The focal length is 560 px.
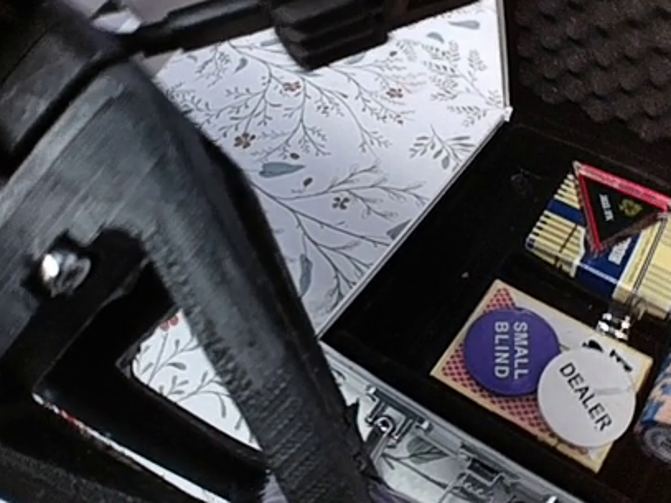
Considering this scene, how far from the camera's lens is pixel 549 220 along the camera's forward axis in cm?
30.1

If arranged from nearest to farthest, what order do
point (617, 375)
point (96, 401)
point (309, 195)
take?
1. point (96, 401)
2. point (617, 375)
3. point (309, 195)

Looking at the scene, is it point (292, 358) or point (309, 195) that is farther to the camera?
point (309, 195)

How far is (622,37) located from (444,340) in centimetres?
18.9

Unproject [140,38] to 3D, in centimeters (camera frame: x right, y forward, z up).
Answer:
(-3.5, 9.3, 3.9)

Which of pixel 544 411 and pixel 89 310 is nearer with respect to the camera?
pixel 89 310

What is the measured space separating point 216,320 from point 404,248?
0.235 metres

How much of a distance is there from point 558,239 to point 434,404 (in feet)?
0.392

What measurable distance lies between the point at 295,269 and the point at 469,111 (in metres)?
0.188

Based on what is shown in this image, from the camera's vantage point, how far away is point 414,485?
0.244 metres

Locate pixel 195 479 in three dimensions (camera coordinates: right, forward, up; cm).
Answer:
(-2.6, 9.7, -4.3)

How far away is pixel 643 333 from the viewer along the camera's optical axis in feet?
0.814

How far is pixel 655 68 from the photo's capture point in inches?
10.21

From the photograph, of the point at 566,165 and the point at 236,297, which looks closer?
the point at 236,297

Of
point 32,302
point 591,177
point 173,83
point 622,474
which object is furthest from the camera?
point 173,83

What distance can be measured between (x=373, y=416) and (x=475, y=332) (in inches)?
2.47

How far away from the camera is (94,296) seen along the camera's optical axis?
0.235ft

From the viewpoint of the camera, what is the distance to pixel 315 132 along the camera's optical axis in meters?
0.420

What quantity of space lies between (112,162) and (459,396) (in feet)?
0.702

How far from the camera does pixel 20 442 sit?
0.065 metres

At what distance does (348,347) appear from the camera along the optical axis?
262mm

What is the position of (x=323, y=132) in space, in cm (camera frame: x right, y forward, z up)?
(-0.8, 41.8, 8.9)

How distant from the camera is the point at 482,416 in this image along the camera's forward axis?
23.4cm
